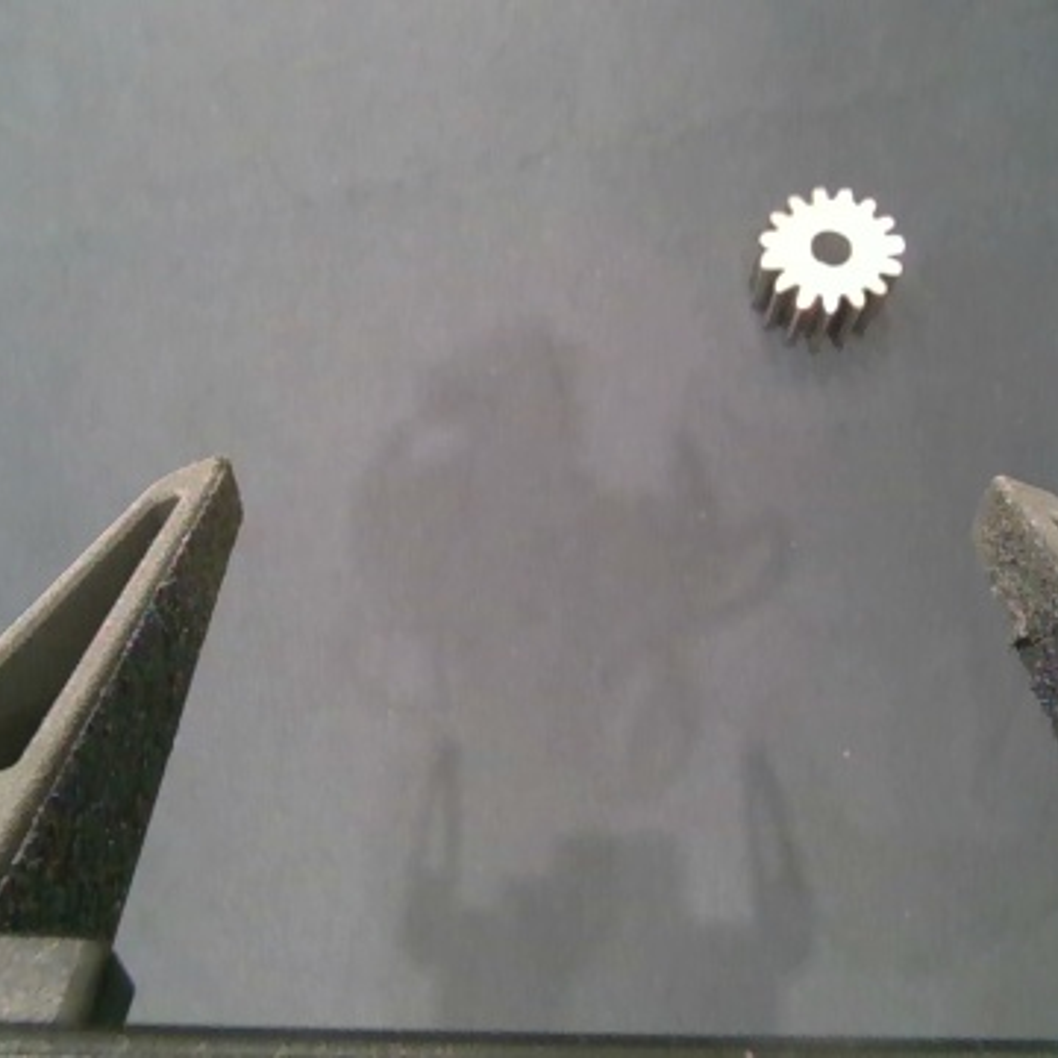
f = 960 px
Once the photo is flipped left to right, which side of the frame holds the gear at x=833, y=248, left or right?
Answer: left
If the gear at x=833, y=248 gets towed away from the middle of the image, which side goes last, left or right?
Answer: left
